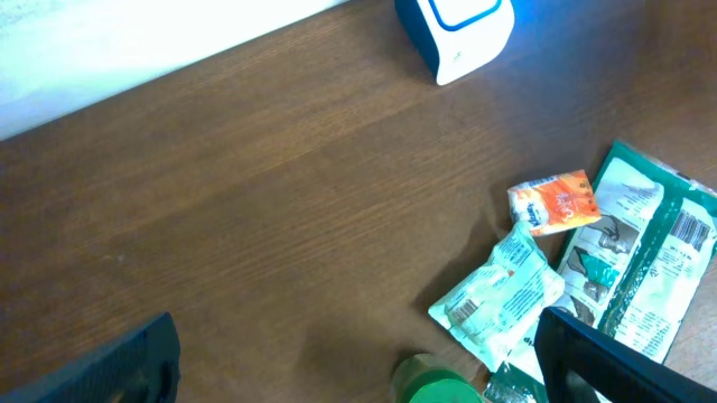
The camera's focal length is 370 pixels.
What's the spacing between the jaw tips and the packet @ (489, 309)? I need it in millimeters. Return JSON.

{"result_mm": 281}

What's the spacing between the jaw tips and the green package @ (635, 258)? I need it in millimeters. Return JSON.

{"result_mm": 388}

